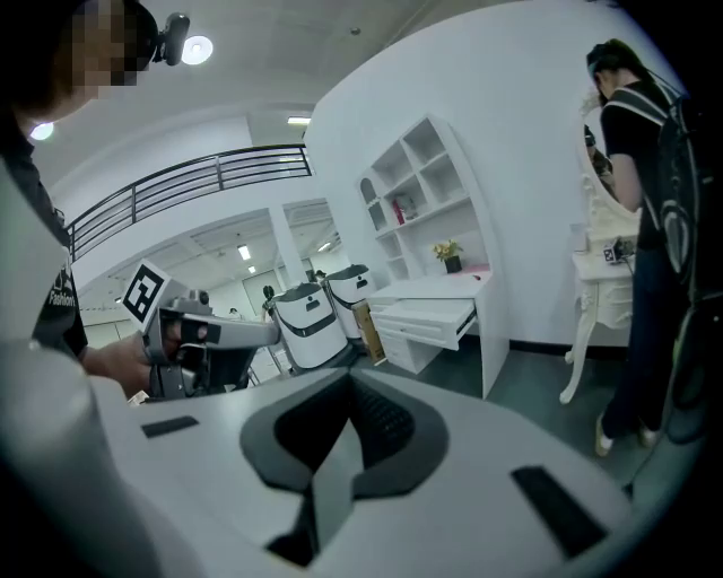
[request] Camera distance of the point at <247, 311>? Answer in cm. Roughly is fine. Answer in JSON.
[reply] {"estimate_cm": 421}
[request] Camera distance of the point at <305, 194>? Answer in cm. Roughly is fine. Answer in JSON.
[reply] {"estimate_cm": 255}
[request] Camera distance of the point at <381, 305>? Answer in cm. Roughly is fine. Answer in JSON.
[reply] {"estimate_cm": 149}
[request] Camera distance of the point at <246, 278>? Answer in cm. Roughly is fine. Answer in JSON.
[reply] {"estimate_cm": 417}
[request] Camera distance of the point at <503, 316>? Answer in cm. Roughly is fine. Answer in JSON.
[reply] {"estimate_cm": 102}
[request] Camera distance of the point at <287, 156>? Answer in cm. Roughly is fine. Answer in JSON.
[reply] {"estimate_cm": 251}
